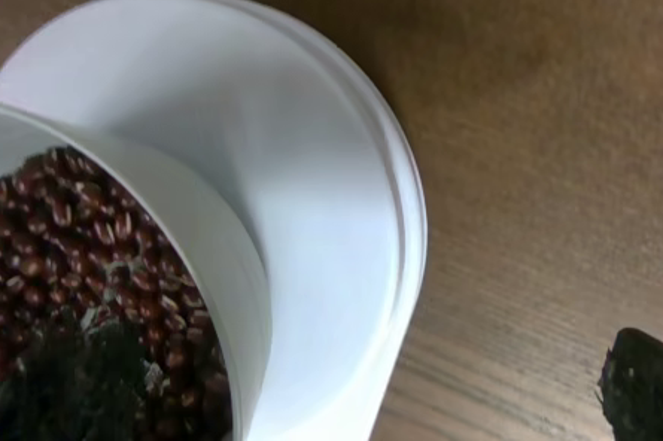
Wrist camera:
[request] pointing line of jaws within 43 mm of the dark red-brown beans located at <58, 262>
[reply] No
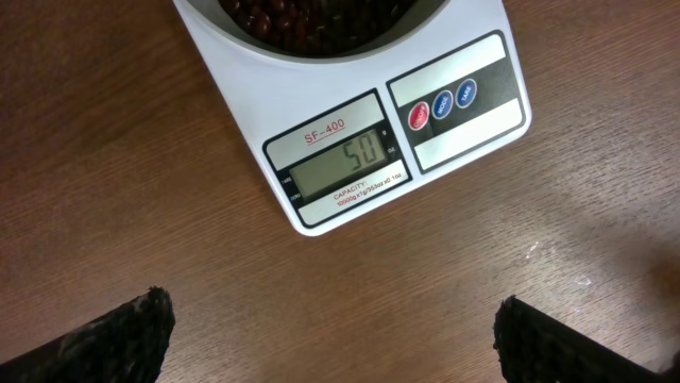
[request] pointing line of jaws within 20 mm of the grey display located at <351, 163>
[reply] Yes
